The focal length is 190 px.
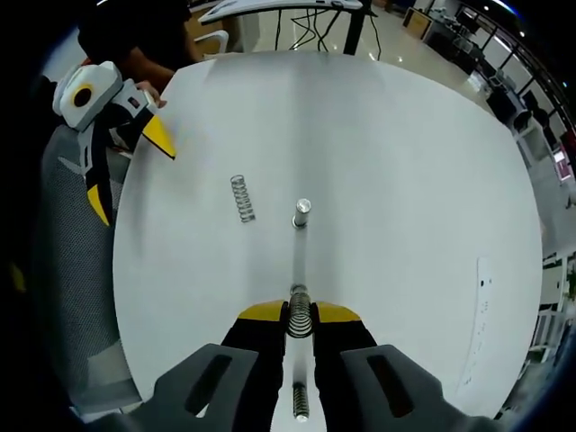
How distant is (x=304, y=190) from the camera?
0.688 feet

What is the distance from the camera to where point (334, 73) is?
268 mm

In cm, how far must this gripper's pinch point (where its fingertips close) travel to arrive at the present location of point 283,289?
6.2

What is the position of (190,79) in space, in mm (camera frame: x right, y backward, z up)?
(-213, -264, 285)

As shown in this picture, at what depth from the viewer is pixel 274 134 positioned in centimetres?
22.7

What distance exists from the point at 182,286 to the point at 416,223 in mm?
290

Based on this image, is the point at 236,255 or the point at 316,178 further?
the point at 316,178

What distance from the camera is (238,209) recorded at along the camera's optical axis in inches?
7.96

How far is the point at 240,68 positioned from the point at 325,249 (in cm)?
35.4

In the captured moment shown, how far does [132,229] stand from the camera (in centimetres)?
19.2

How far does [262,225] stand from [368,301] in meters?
0.142

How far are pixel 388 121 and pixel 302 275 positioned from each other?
25.6cm

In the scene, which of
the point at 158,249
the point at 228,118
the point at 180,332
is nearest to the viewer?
the point at 180,332

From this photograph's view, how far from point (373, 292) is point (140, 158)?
377mm

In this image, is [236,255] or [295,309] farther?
[236,255]

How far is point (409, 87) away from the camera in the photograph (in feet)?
0.903

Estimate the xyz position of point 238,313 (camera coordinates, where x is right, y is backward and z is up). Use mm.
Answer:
(-59, -176, -98)

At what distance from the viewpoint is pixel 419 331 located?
172 mm

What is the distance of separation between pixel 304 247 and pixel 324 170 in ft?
0.301

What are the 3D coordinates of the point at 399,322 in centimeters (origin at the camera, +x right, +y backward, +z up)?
(12.2, -17.6, -12.1)

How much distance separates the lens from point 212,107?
0.787 feet

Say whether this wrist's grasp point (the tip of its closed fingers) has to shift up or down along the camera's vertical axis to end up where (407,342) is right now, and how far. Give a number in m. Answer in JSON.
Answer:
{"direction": "down", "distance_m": 0.090}

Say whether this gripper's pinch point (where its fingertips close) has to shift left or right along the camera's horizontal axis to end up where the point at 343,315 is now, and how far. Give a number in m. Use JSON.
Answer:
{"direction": "right", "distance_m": 0.021}

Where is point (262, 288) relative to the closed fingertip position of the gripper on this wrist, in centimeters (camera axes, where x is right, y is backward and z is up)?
(-3.7, -5.8, -0.8)

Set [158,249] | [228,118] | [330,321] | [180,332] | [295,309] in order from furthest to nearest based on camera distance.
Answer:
1. [228,118]
2. [158,249]
3. [180,332]
4. [295,309]
5. [330,321]

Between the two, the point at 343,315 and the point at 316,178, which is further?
the point at 316,178

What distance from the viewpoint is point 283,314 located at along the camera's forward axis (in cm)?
9.1
